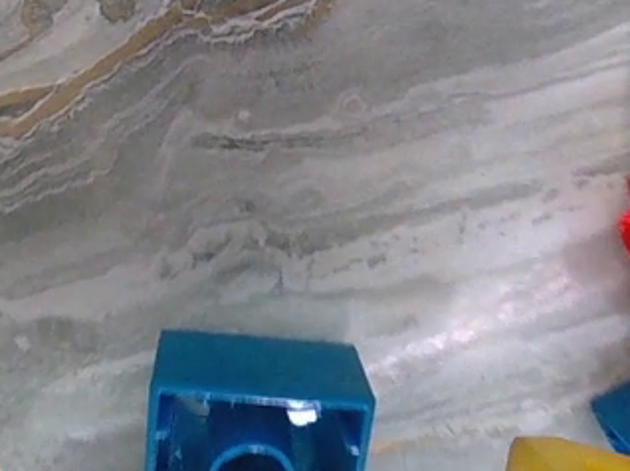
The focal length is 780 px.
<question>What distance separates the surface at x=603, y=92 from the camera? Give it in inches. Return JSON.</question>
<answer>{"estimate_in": 5.0}</answer>
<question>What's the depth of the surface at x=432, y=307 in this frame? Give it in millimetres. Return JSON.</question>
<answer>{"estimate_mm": 134}</answer>
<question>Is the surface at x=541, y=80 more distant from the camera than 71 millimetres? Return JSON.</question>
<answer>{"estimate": true}</answer>
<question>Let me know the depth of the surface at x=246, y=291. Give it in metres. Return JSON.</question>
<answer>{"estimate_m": 0.129}</answer>
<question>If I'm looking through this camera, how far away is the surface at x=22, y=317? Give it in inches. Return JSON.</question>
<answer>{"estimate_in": 5.0}</answer>
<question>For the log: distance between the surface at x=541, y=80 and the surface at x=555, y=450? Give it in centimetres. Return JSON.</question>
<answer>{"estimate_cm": 6.1}</answer>
